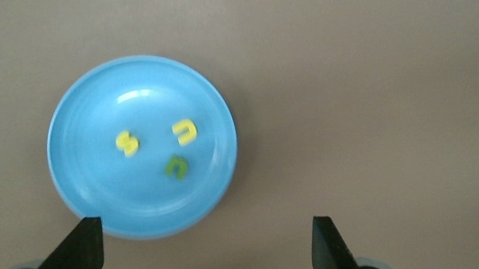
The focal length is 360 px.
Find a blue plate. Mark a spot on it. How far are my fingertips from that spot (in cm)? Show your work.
Where the fingertips would meet: pixel (209, 224), depth ~ 16.4 cm
Blue plate: pixel (141, 142), depth ~ 39.5 cm
Forward = object depth - fingertip depth = 39.5 - 16.4 = 23.1 cm
Right of the fingertips ~ -8.9 cm
Down from the fingertips ~ -0.3 cm
Distance = sqrt(forward**2 + right**2 + down**2) = sqrt(23.1**2 + (-8.9)**2 + (-0.3)**2) = 24.8 cm
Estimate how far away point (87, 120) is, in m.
0.381
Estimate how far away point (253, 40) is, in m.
0.410
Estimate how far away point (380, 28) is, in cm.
43.1
